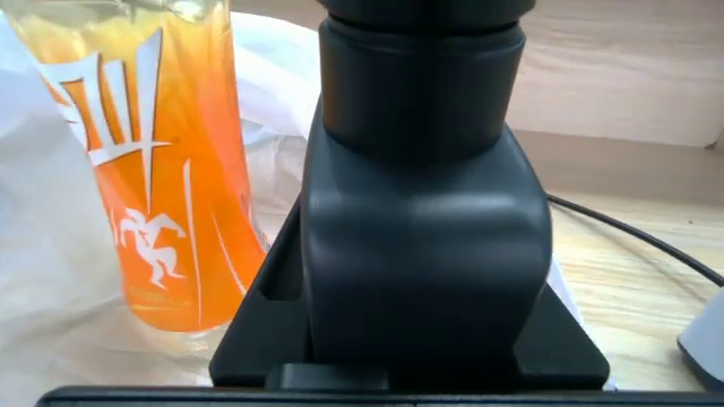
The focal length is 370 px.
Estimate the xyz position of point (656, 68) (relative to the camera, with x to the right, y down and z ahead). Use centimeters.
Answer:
(28.0, -13.0, 35.3)

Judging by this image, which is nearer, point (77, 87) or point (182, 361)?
point (77, 87)

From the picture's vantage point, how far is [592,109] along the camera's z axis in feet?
1.264

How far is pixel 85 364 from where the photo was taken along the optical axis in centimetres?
15.6

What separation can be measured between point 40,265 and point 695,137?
536mm

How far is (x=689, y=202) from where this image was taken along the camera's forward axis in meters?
0.307

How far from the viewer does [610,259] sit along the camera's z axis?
24.5cm

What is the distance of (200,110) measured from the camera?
12.3cm

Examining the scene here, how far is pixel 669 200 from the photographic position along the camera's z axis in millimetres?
310

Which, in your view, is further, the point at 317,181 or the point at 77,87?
the point at 77,87

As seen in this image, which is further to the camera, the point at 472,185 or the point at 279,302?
the point at 279,302

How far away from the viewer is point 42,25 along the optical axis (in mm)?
94

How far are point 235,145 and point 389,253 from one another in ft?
0.361

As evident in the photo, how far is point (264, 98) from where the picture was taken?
21.6 cm

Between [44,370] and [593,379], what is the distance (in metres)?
0.196

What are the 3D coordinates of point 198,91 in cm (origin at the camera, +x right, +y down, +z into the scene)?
(-5.3, -3.7, 12.0)

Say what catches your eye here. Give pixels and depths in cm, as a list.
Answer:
- bottle [170, 202]: 13.1 cm
- bag [46, 328]: 15.9 cm

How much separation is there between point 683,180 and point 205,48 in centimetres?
40.6
